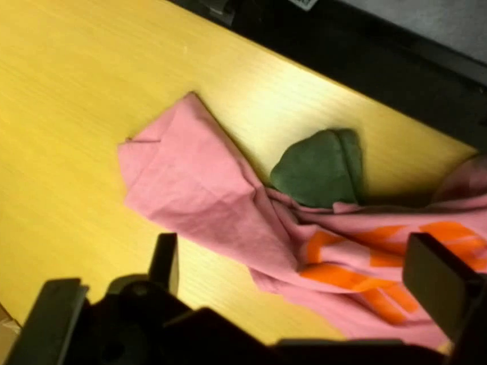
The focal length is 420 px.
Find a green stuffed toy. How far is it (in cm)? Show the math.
Pixel: (316, 171)
Edges: (272, 168), (363, 168)
Apparent size = 363 - 272 = 91 px
Real size ≈ 7.7 cm
Distance = focal length * real size / apparent size = 420 * 7.7 / 91 = 35.5 cm
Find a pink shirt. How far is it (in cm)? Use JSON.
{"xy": [209, 187], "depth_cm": 40.3}
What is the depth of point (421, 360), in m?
0.091
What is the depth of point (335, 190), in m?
0.358
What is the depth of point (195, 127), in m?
0.390
